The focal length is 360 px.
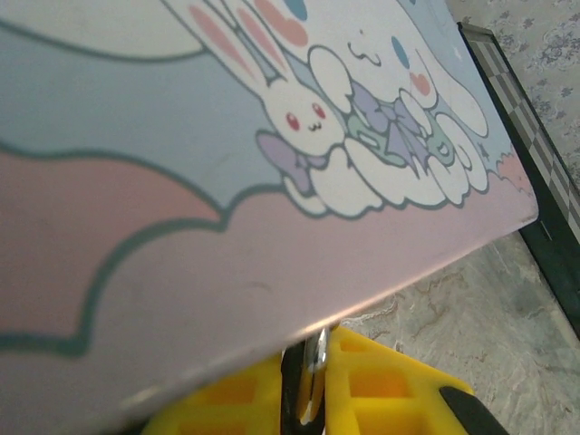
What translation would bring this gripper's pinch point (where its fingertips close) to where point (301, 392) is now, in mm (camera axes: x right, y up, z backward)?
(0, 0, 22)

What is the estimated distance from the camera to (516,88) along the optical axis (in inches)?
16.71

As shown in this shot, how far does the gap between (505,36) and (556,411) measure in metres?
0.520

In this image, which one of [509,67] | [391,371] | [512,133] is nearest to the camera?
[391,371]

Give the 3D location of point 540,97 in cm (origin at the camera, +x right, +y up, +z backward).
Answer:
(37.4, 18.3, -53.3)

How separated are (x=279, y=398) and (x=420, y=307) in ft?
0.475

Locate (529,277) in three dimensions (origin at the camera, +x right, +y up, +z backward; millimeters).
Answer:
(220, -56, -329)

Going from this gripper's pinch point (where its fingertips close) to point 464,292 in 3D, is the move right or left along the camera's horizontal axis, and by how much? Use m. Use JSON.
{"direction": "right", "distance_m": 0.108}

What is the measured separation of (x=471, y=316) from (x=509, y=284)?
0.093 meters

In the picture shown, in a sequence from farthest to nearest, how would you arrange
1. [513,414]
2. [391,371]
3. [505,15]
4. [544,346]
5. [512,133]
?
[505,15] > [512,133] > [544,346] > [513,414] > [391,371]

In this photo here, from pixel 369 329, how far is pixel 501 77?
36.6 centimetres

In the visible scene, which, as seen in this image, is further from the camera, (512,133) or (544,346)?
(512,133)

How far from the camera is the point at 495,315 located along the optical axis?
246 mm

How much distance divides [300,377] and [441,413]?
0.026 meters

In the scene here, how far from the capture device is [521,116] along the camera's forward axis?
38.1 cm

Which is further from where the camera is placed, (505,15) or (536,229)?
(505,15)

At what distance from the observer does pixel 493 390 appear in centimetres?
20.6

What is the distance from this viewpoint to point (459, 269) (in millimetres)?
235

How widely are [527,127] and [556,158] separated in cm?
10.0

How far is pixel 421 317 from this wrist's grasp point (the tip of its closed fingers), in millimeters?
112

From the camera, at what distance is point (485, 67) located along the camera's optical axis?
1.136ft

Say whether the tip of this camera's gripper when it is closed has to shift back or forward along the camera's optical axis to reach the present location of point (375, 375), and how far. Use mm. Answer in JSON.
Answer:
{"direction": "back", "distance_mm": 23}

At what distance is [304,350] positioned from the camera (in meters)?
0.070

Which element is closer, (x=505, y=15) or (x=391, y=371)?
(x=391, y=371)

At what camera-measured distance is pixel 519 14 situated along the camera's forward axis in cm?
51.8

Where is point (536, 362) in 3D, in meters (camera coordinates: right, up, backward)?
(0.182, -0.109, -0.265)

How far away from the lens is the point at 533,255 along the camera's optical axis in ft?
1.176
